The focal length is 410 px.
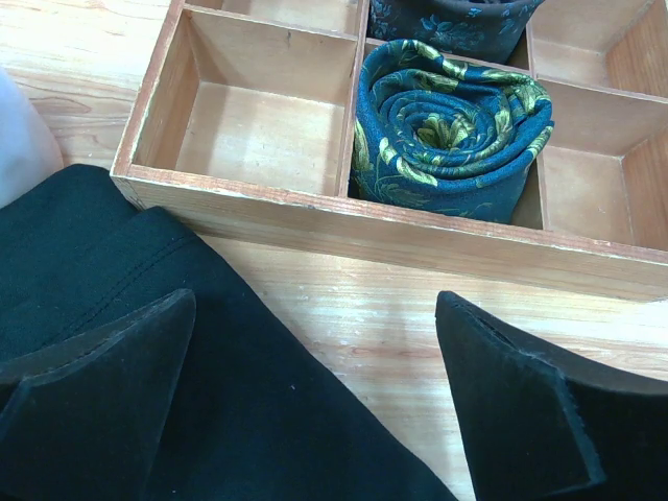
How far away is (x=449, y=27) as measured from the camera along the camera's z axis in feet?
0.586

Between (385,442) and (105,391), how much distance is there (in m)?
0.103

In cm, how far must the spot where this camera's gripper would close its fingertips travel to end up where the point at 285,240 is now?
4.8

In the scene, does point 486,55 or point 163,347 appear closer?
point 163,347

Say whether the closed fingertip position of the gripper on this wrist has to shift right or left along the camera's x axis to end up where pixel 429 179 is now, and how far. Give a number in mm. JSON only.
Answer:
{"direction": "right", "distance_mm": 42}

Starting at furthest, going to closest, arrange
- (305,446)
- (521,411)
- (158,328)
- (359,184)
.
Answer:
(359,184)
(305,446)
(158,328)
(521,411)

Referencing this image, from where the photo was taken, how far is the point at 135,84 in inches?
8.70

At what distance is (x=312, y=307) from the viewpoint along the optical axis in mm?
189

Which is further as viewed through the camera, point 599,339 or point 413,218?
point 599,339

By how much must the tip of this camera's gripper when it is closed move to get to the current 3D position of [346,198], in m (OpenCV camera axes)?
(0.012, -0.038, 0.007)

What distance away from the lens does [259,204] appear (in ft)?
0.513

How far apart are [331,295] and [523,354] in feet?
0.371

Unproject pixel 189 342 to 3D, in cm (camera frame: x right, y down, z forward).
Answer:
(-5.1, 3.4, 14.6)

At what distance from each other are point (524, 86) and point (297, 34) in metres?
0.104

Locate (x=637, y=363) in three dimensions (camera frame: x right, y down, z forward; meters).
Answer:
(0.152, 0.057, 0.199)

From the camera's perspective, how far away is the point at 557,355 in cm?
8.7

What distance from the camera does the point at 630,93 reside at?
0.196 meters

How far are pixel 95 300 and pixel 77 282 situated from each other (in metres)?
0.010

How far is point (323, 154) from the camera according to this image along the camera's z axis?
0.215 m

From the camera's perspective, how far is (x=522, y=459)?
8.4 cm

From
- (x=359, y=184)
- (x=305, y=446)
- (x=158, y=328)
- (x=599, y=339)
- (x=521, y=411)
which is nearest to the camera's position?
(x=521, y=411)

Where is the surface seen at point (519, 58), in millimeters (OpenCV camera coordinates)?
(93, -93, 198)

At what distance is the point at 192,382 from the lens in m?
0.142

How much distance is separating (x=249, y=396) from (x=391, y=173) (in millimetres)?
96

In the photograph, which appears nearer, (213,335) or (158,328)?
(158,328)

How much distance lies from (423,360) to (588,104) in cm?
15.2

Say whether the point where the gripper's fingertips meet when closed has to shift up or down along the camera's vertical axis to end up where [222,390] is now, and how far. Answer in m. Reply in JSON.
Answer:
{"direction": "down", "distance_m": 0.031}
